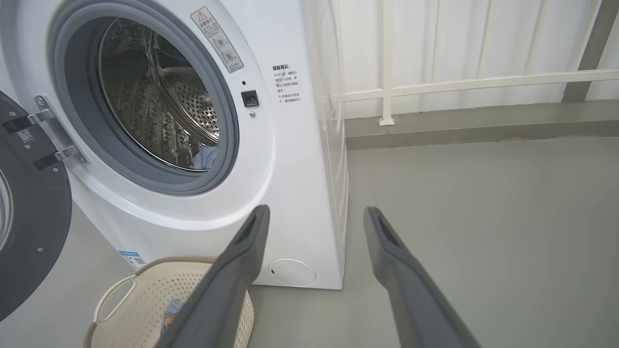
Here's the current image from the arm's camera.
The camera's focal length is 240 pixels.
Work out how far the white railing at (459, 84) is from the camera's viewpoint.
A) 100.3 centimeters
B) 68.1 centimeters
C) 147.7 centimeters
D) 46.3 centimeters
A
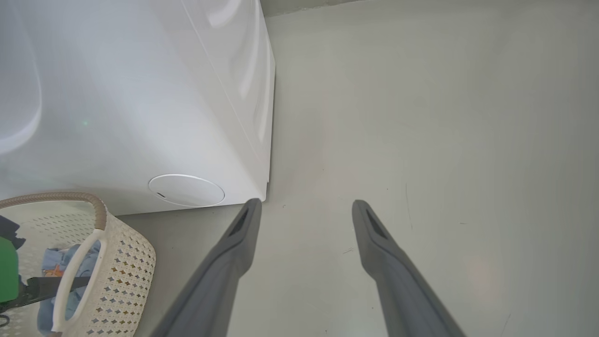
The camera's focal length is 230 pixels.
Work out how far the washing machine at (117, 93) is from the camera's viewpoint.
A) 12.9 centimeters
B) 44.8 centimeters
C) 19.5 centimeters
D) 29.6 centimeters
C
